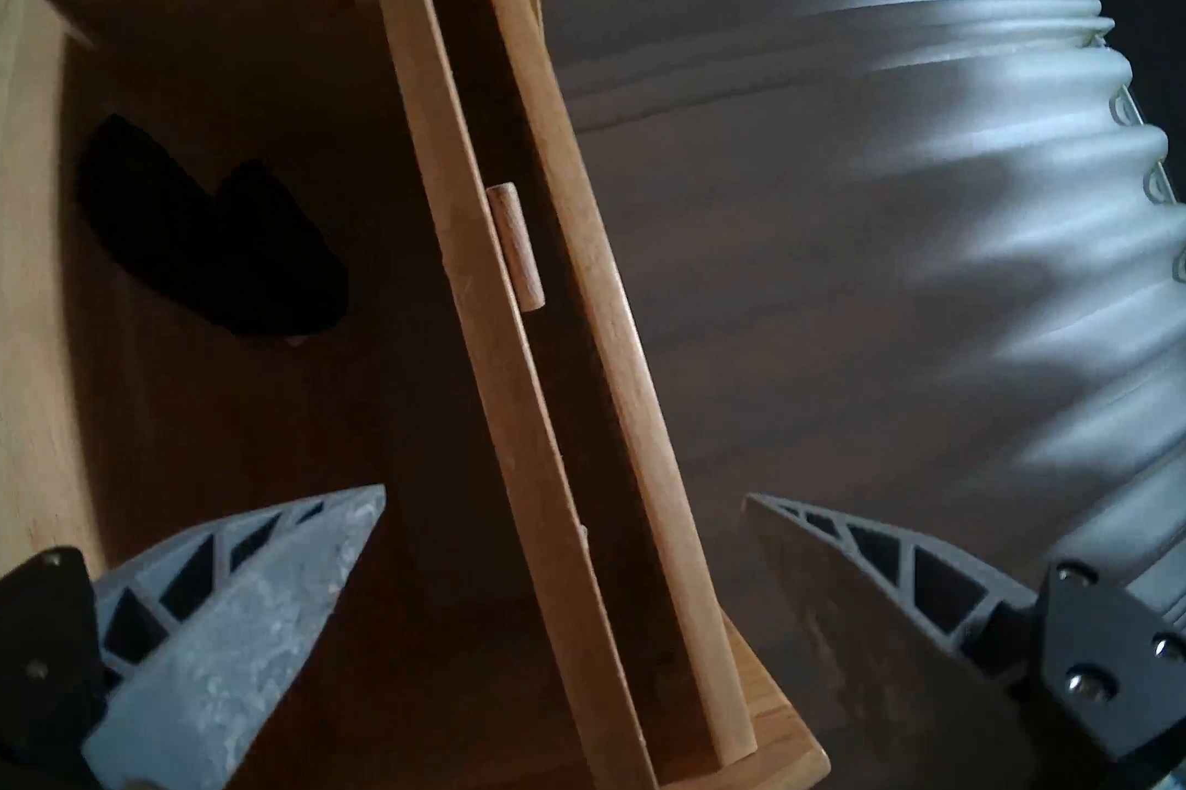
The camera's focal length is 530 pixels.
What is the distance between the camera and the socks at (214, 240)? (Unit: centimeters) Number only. 25.2
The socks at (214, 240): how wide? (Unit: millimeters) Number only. 151
